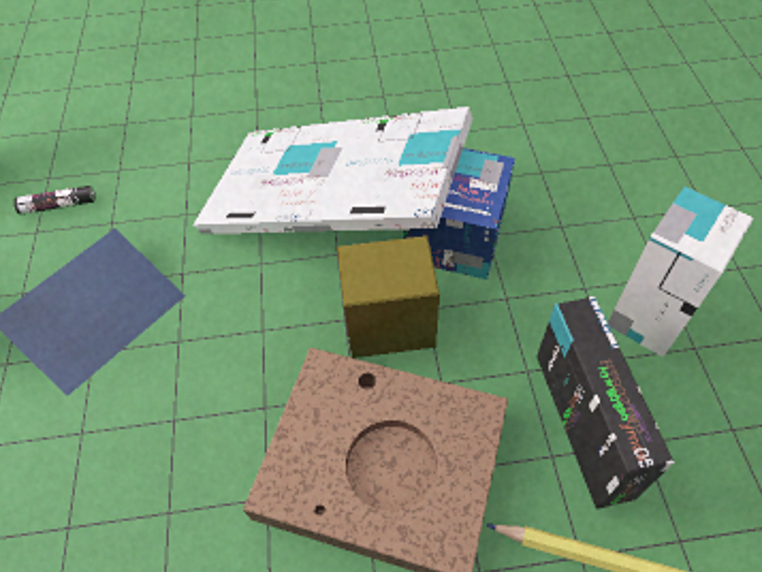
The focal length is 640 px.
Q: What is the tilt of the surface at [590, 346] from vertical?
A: 89°.
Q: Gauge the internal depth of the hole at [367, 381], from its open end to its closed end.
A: 1.5 centimeters.
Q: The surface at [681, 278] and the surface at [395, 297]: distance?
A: 12.6 centimeters.
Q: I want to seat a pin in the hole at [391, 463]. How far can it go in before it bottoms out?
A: 0.8 centimeters.
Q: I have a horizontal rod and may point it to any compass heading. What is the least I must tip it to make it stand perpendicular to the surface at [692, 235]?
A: 90°.
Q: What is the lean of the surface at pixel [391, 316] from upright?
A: 0°.
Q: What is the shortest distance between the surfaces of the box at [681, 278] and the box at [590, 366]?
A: 2.5 centimeters.
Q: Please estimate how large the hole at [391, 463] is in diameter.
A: 4.0 centimeters.
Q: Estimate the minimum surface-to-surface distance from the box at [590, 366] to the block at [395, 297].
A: 5.1 centimeters.
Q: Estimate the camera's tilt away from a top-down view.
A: 34°.
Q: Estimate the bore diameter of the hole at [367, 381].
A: 0.9 centimeters.
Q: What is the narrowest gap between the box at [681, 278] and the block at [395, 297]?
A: 9.1 centimeters.
